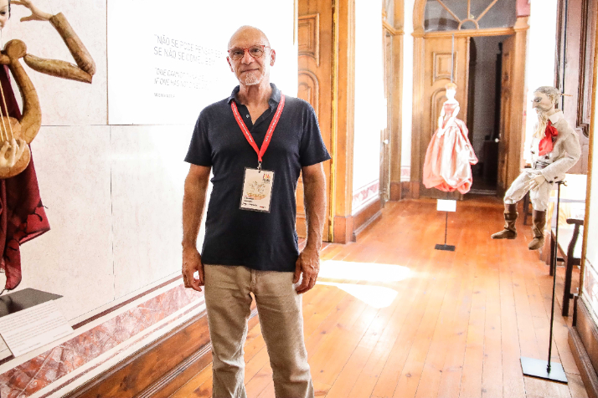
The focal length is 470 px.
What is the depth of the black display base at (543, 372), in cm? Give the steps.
Opposite edges: (521, 365), (565, 374)
Real size ≈ 23.8 cm
Size in pixels = √((565 - 521)² + (374 - 365)²) = 45 px
Depth = focal length × real size / size in pixels = 470 × 23.8 / 45 = 248.6 cm
